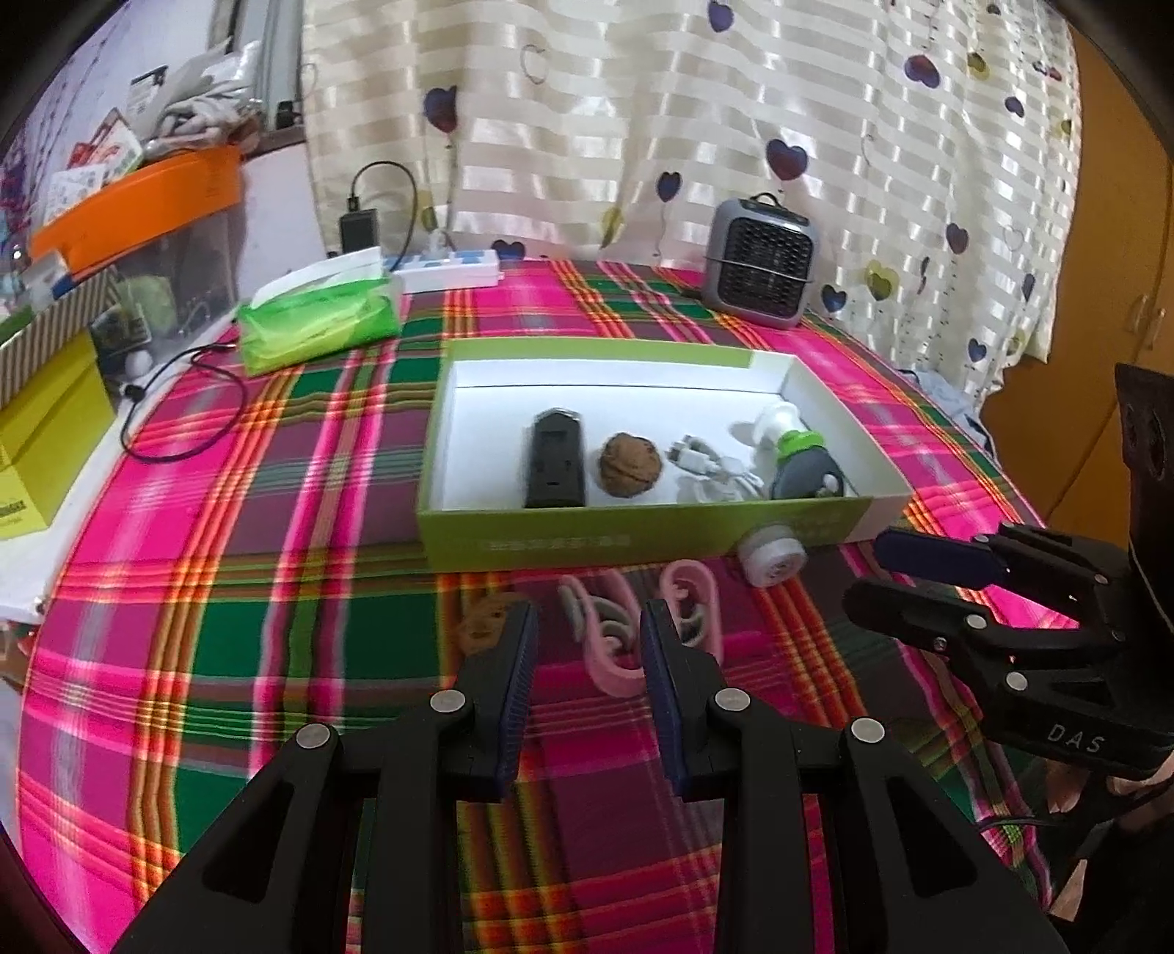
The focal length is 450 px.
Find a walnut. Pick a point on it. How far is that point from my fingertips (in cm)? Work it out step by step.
Where the fingertips would meet: pixel (586, 615), depth: about 13.1 cm
Walnut: pixel (630, 475), depth: about 20.3 cm
Ahead = object depth - fingertip depth = 20.3 - 13.1 = 7.2 cm
Right of the fingertips: about 2.0 cm
Down from the fingertips: about -4.5 cm
Distance = sqrt(ahead^2 + right^2 + down^2) = sqrt(7.2^2 + 2.0^2 + (-4.5)^2) = 8.7 cm
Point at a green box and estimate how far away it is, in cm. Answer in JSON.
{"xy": [646, 531], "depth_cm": 17.4}
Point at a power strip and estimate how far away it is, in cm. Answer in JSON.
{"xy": [447, 267], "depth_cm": 40.8}
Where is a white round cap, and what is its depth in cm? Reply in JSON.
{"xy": [771, 563], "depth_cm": 17.4}
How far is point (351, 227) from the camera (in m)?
0.360
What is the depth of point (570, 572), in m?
0.182
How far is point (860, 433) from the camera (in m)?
0.236
